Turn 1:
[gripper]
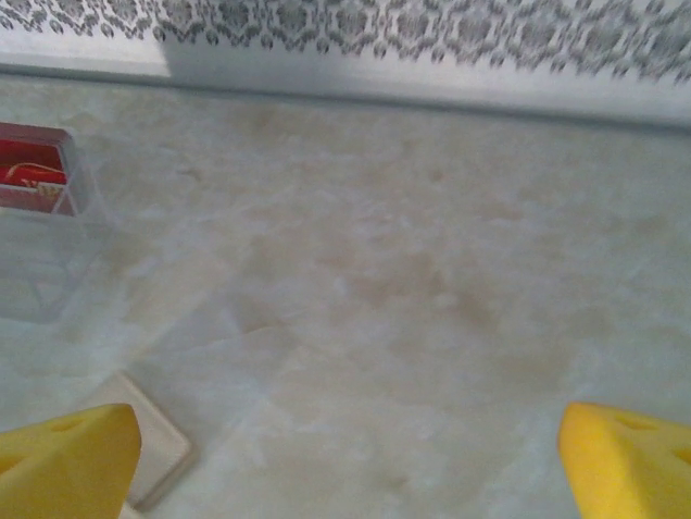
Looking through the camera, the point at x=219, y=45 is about 459 millimetres away.
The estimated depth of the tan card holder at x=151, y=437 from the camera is 247 millimetres.
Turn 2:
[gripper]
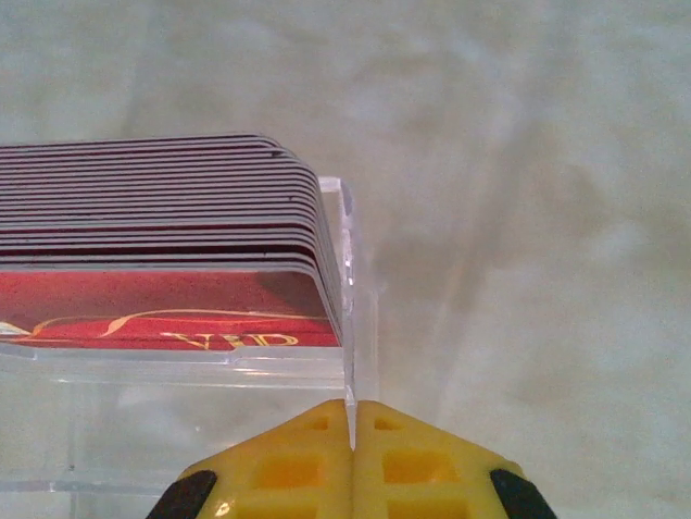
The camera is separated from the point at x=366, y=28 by 142 millimetres.
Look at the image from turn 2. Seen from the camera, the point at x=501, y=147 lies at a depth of 138 millimetres.
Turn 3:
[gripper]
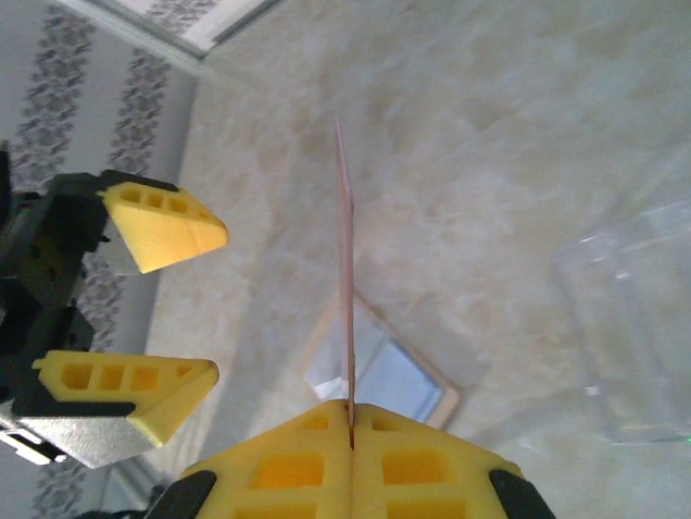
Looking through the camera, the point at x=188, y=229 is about 232 millimetres away.
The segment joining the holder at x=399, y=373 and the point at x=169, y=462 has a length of 444 millimetres.
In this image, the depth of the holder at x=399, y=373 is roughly 351 millimetres.
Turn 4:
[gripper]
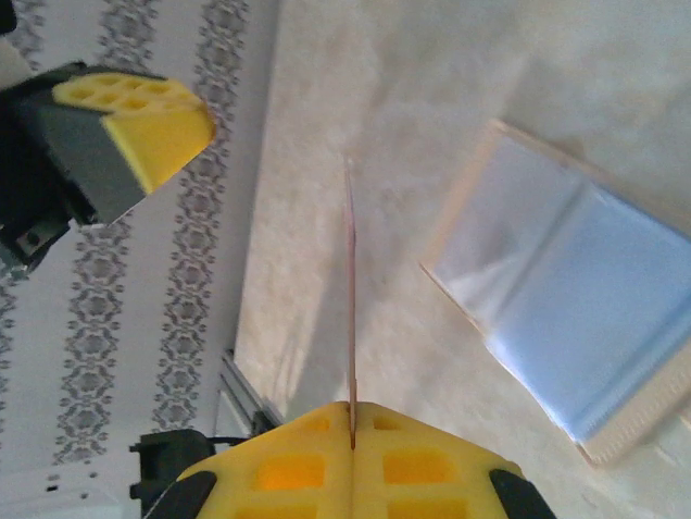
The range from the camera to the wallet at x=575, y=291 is 200 millimetres.
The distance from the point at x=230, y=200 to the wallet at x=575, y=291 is 615 millimetres.
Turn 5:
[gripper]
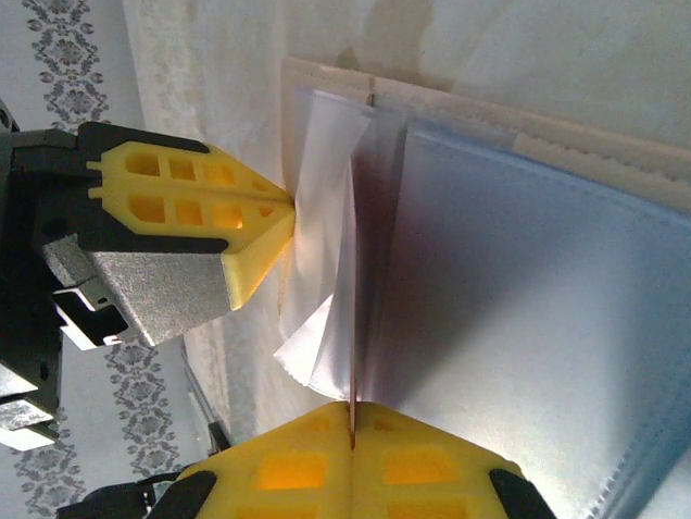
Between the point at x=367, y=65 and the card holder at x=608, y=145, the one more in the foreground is the card holder at x=608, y=145.
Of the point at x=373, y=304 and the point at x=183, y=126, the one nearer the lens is the point at x=373, y=304.
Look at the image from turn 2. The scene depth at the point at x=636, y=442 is 134 millimetres.
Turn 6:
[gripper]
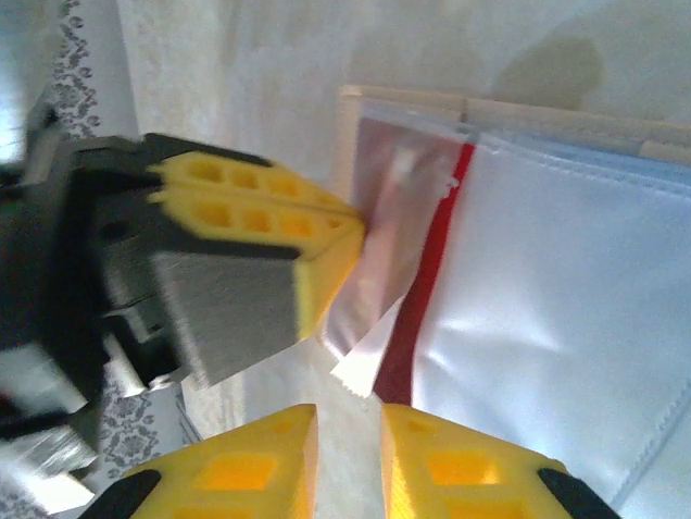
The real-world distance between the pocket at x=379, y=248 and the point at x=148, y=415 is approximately 591 millimetres.
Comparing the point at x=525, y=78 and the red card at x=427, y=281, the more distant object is the red card at x=427, y=281.
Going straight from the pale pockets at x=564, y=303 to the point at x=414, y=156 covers 60 millimetres.
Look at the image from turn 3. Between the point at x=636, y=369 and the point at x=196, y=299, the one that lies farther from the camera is the point at x=196, y=299.
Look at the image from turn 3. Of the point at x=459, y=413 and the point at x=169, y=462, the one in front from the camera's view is the point at x=459, y=413.
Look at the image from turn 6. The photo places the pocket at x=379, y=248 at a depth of 147 millimetres.
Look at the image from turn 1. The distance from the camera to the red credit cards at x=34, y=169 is 311 millimetres.
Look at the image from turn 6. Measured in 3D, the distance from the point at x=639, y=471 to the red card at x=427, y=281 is 68 millimetres.
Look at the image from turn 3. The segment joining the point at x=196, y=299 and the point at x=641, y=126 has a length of 579 millimetres.
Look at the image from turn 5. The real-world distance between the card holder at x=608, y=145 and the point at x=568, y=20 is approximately 20 millimetres.
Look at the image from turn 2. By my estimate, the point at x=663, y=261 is 132 millimetres from the camera.
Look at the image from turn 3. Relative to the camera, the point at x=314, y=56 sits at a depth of 534 millimetres.
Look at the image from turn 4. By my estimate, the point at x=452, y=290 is 272 millimetres from the camera.
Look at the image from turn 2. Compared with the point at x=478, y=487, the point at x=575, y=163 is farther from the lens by 76 millimetres.
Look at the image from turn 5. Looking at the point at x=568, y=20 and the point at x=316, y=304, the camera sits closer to the point at x=568, y=20.
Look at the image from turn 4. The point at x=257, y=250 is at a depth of 633 millimetres.
